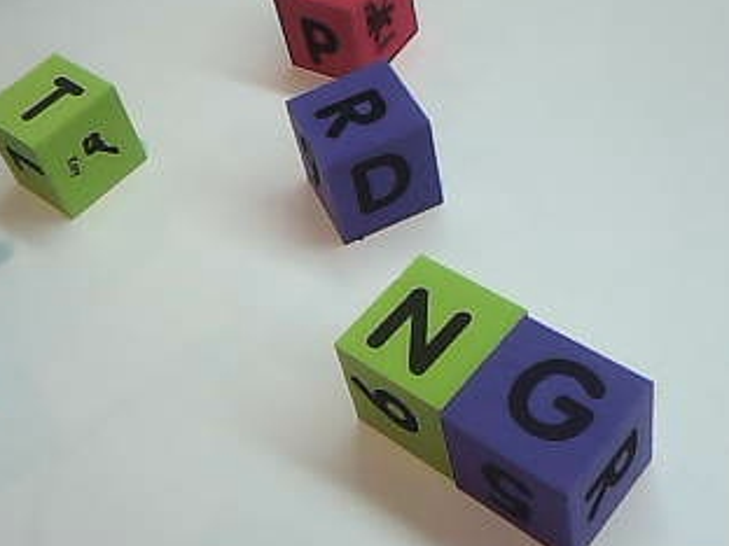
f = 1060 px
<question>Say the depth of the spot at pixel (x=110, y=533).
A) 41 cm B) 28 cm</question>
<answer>A</answer>
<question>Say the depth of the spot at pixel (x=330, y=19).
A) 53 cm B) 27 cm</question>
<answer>A</answer>
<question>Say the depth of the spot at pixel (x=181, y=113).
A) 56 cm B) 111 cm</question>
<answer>A</answer>
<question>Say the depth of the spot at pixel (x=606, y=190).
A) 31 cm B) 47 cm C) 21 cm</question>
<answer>B</answer>
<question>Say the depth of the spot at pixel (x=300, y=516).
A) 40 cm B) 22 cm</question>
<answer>A</answer>
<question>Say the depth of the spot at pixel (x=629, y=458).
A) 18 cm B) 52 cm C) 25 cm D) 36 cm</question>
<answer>D</answer>
